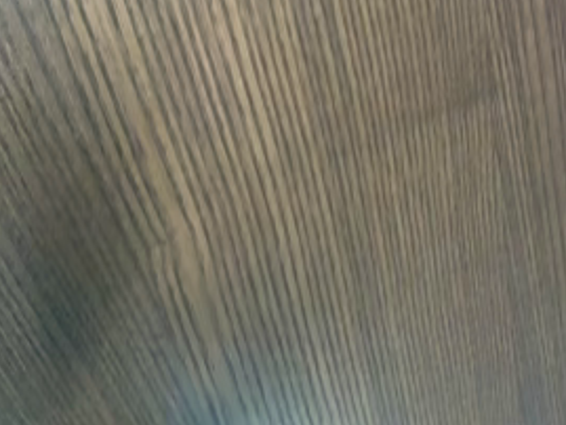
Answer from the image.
distance camera pixel [72, 226]
(in cm) A rough figure will do.
~15 cm
please estimate depth for pixel [169, 295]
(in cm) A rough figure will do.
~17 cm
Next, the distance between pixel [503, 249] and pixel [169, 295]. (in cm) A rough figure will do.
~10 cm
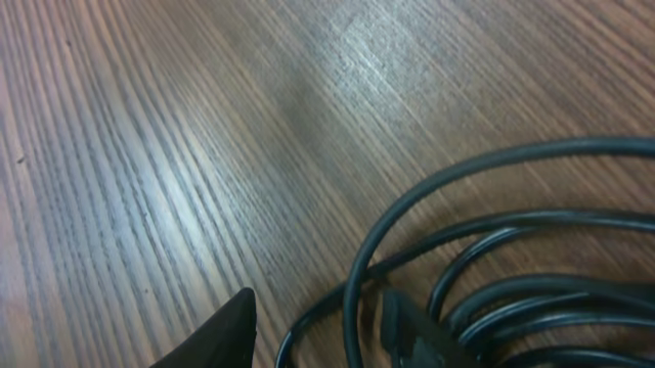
distance camera pixel [425, 58]
(in cm) A rough figure will do.
~11 cm
please estimate depth for pixel [377, 116]
(in cm) A rough figure will do.
~11 cm
Next, the distance between pixel [87, 235] and pixel [425, 58]. (in cm) A rough figure will do.
~15 cm
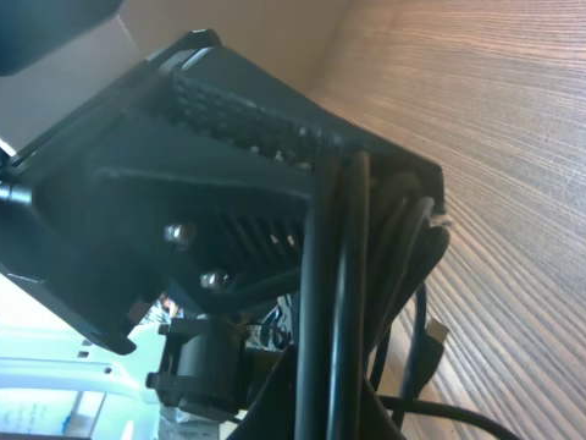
distance camera pixel [556, 102]
(in cm) A rough figure will do.
~26 cm
please estimate depth for pixel [10, 174]
(in cm) A rough figure will do.
~9 cm
Next, the distance between pixel [44, 76] and pixel [446, 373]. (in cm) A rough figure will do.
~29 cm
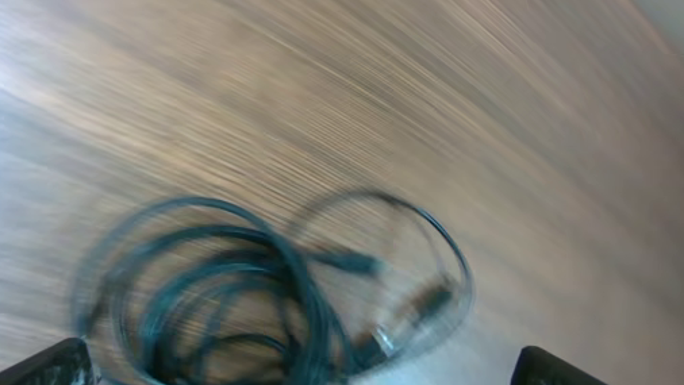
distance camera pixel [269, 101]
(in cm) A rough figure will do.
~25 cm
please estimate depth for pixel [412, 239]
(in cm) A rough figure will do.
~29 cm
Next, the distance between pixel [2, 366] and pixel [368, 165]. (in cm) A rough figure will do.
~22 cm
